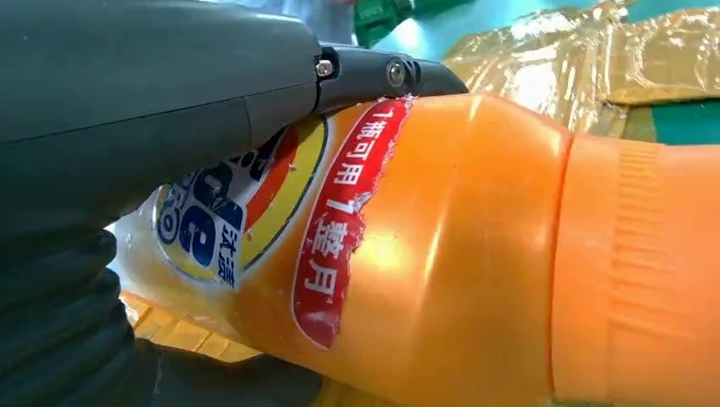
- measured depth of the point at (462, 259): 7 centimetres
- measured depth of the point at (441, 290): 7 centimetres
